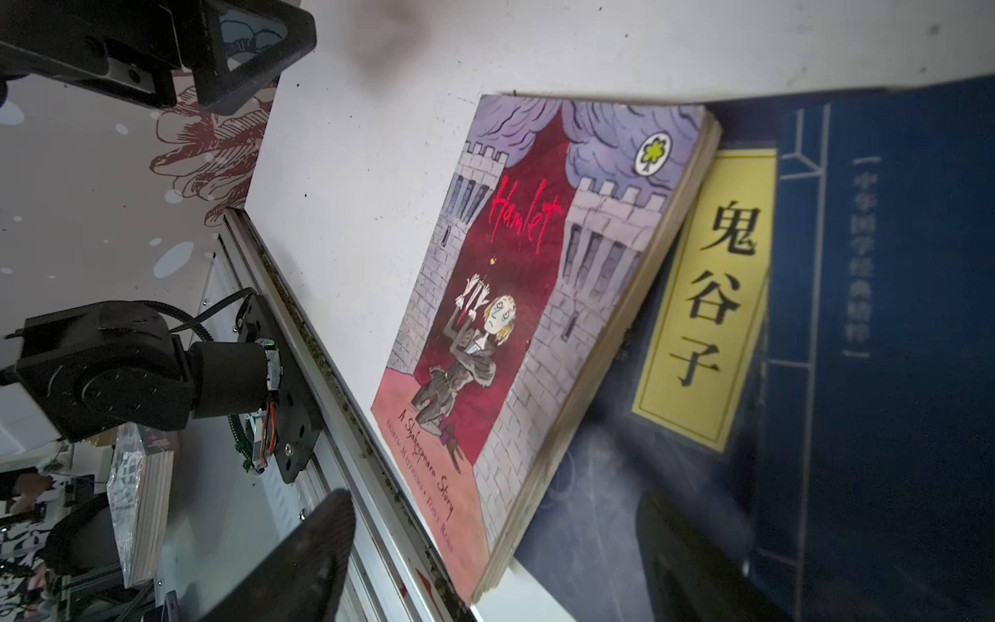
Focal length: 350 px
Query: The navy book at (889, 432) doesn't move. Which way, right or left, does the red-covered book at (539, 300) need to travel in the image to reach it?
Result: Right.
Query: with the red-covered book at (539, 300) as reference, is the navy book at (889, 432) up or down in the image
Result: Down.
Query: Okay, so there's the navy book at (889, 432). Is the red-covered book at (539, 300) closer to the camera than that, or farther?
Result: Farther.
